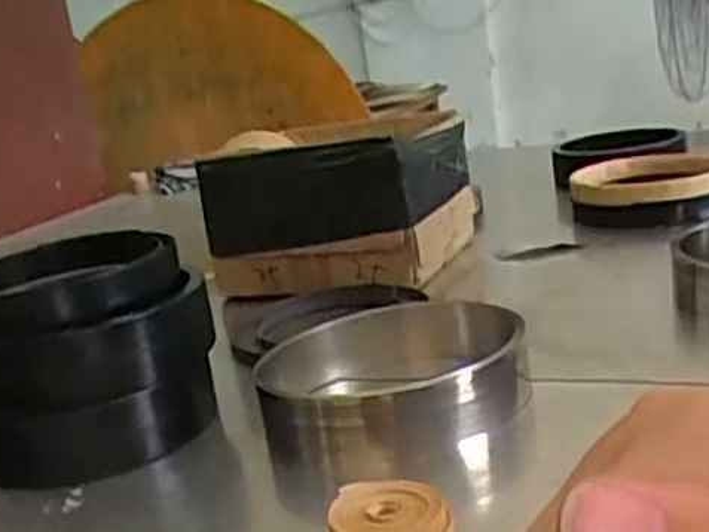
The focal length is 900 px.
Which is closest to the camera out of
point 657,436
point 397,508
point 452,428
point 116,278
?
point 657,436

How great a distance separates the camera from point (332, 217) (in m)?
0.964

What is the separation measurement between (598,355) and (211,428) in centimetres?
29.7

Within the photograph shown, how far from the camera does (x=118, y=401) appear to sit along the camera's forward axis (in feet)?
1.960

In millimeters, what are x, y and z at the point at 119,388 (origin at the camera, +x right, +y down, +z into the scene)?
(-162, 84, 615)

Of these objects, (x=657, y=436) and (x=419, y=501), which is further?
(x=419, y=501)

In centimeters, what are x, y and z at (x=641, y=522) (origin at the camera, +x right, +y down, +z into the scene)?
(4.5, 4.0, 14.5)

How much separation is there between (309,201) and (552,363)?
0.363m

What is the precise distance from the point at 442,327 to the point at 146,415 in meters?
0.239

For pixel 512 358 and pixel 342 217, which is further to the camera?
pixel 342 217

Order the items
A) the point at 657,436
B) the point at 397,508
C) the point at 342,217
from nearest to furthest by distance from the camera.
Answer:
the point at 657,436 < the point at 397,508 < the point at 342,217

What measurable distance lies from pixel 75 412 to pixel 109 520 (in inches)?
2.88

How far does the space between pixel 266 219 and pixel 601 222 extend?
1.305 feet

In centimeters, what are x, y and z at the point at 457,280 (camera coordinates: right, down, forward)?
(11.1, 1.5, 99.2)

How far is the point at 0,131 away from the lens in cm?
169.9

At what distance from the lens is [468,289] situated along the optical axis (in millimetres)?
993

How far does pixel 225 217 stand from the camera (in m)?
1.022

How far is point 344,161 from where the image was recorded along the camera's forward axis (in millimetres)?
890

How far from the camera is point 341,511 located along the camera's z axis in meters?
0.448

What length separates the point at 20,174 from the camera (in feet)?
5.861

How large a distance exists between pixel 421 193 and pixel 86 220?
1.152 meters

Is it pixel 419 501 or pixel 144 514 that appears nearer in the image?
pixel 419 501

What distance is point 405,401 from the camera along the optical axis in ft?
1.862
